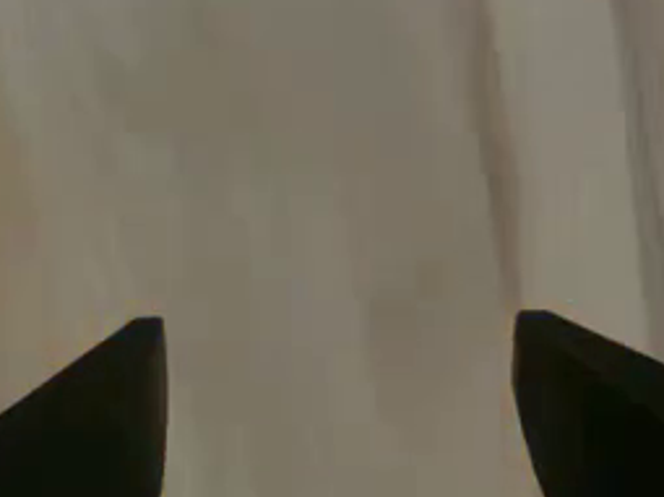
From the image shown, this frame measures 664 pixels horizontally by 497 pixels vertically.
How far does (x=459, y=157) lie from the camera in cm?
27.1

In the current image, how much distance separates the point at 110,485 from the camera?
7.8cm

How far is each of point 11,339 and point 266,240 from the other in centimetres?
8.6

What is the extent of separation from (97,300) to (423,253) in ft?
0.34

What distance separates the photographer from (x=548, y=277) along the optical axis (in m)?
0.29

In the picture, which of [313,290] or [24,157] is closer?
[24,157]

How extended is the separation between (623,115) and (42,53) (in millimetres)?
183

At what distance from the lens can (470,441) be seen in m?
0.30

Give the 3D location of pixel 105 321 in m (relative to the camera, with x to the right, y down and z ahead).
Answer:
(-0.072, 0.023, 0.264)

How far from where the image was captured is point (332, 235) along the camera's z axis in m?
0.27

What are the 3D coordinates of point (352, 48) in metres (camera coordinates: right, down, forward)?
(0.006, -0.062, 0.257)

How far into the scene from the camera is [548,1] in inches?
10.38

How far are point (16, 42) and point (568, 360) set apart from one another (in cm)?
20.2

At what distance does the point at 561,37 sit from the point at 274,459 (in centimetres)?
16.5

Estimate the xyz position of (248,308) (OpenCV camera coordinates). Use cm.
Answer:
(-2.7, 1.9, 27.1)

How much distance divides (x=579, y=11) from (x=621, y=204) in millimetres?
64

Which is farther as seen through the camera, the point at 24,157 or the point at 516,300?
the point at 516,300

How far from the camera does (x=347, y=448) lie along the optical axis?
0.29 metres

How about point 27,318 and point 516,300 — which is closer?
point 27,318

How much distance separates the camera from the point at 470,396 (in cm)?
29.3

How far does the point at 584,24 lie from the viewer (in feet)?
0.88
